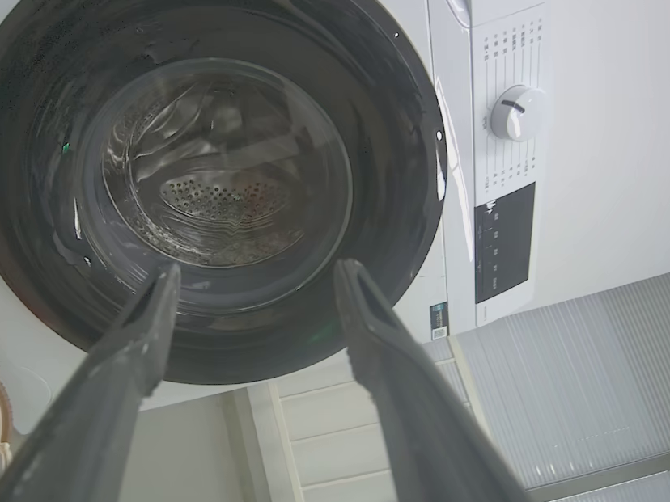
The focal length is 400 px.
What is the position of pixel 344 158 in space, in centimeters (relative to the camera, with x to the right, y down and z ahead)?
(0.9, -10.1, 44.6)

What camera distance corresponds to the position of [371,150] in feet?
1.393

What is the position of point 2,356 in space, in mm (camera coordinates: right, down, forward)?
(-469, 151, 485)

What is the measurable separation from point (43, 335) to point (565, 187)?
75.1 centimetres

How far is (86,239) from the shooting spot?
0.427 meters

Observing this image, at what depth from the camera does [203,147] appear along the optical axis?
0.449 metres

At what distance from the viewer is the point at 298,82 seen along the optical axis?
1.275ft

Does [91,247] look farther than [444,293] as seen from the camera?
No

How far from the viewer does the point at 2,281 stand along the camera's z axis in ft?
1.407

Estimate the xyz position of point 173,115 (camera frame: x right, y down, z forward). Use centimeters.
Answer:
(-17.8, -15.2, 41.8)

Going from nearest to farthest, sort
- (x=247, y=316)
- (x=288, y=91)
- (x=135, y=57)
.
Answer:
1. (x=135, y=57)
2. (x=288, y=91)
3. (x=247, y=316)

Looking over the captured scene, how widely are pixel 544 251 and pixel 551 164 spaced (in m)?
0.139

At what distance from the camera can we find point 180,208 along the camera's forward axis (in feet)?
1.603

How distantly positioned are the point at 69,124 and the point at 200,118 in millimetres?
135

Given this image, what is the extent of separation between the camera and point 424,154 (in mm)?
418

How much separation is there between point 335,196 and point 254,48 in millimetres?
185

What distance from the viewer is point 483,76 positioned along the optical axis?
433 millimetres

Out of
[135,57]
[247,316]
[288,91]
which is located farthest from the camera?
[247,316]

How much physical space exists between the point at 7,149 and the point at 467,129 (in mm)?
474

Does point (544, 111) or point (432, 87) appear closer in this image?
point (432, 87)

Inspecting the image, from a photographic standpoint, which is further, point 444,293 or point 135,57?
point 444,293

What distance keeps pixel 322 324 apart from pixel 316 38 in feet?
1.076

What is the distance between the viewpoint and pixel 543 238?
0.634m
